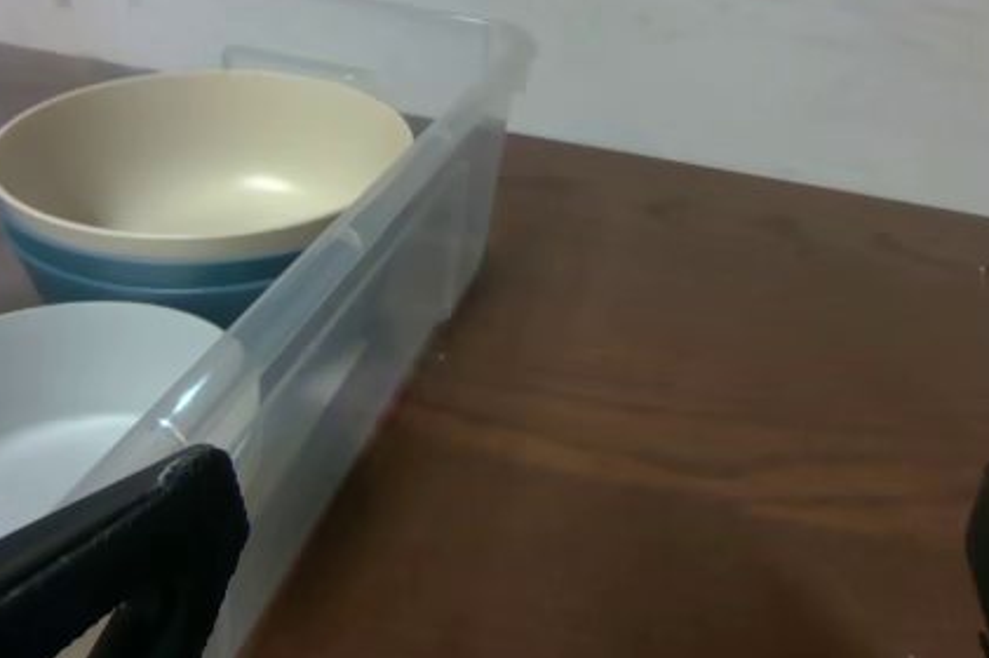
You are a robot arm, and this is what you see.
The horizontal offset in the image from the tool tip to the blue bowl at (x=81, y=264) is 0.181 m to the left.
Ignoring sideways offset, the blue bowl at (x=81, y=264) is ahead of the fingertips along the approach axis by 0.164 m.
The fingertips would come level with the large bowl at (x=203, y=163) after a forward move of 0.301 m.
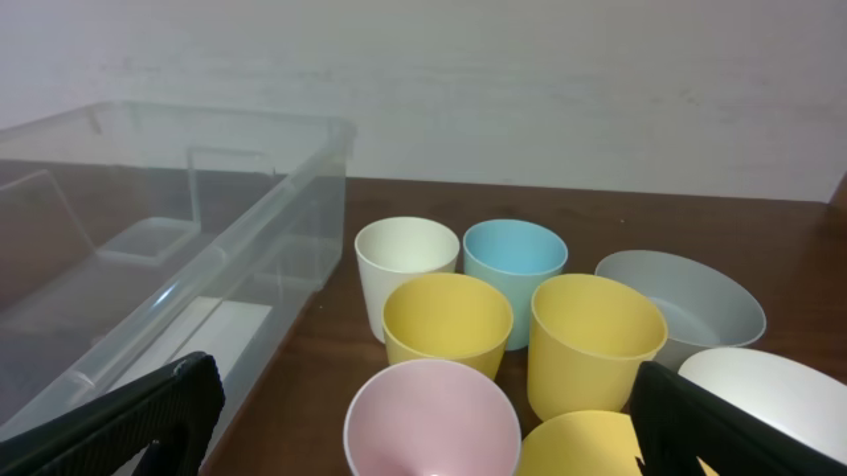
The horizontal offset in the image from the tool tip to the pink cup at (x=430, y=423) is 0.005 m to the right.
Ignoring sideways offset, the pink cup at (x=430, y=423) is ahead of the fingertips along the approach axis by 0.096 m.
